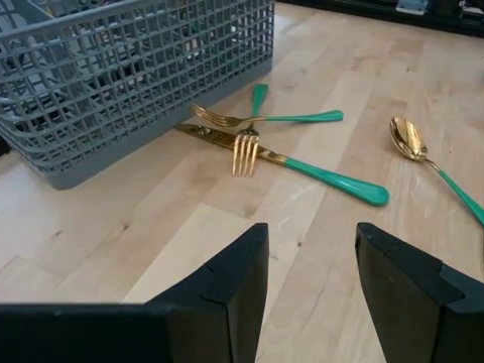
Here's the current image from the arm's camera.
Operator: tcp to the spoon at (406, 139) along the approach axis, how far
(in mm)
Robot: 229 millimeters
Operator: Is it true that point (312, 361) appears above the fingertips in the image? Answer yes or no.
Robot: No
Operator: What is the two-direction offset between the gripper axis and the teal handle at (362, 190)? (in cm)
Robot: Right 6.0 centimeters and down 4.6 centimeters
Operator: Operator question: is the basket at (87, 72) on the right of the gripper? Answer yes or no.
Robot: No
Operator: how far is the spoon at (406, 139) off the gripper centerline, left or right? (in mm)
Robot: Right 116 millimeters
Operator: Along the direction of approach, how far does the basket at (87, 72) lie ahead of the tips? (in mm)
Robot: 178 millimeters
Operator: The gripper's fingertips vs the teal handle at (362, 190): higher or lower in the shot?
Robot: Lower
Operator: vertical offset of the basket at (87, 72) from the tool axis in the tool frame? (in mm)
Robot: Up 52 millimeters
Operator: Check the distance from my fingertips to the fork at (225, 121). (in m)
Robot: 0.257 meters
